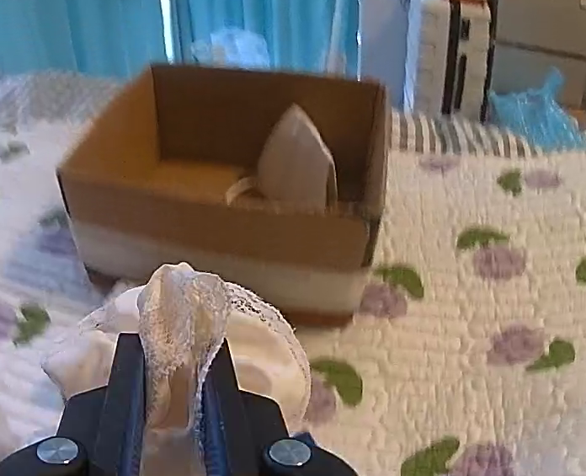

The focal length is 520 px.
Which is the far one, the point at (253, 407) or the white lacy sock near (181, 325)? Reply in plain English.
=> Of the pair the point at (253, 407) and the white lacy sock near (181, 325), the one farther out is the white lacy sock near (181, 325).
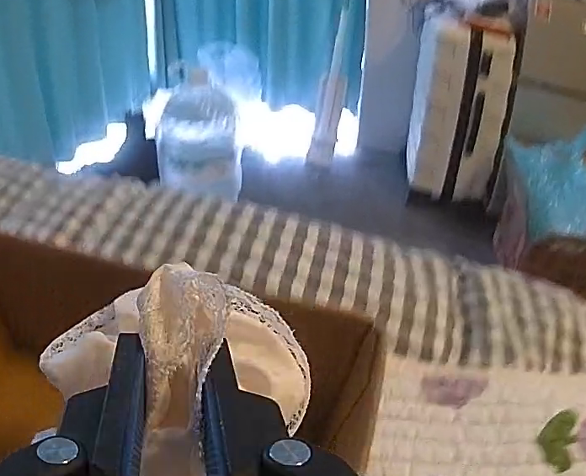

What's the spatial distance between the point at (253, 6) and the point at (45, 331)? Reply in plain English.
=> Going straight from the point at (253, 6) to the point at (45, 331) covers 195.0 cm.
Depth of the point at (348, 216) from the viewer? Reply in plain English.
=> The image puts the point at (348, 216) at a depth of 174.4 cm.
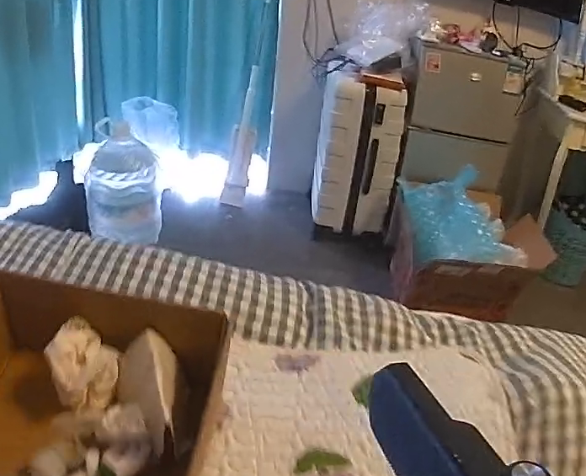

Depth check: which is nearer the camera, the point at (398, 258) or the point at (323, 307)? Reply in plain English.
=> Comparing the point at (398, 258) with the point at (323, 307), the nearer to the camera is the point at (323, 307).
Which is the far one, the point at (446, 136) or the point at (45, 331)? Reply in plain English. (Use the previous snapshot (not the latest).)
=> Looking at the point at (446, 136) and the point at (45, 331), the one further back is the point at (446, 136).
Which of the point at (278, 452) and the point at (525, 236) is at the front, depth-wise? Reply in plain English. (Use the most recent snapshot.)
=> Between the point at (278, 452) and the point at (525, 236), the lens is nearest to the point at (278, 452).
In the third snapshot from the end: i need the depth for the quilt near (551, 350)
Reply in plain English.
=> The z-distance from the camera to the quilt near (551, 350) is 34.4 cm.
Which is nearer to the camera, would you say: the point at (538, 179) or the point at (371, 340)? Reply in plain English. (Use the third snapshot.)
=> Of the point at (538, 179) and the point at (371, 340), the one in front from the camera's view is the point at (371, 340).
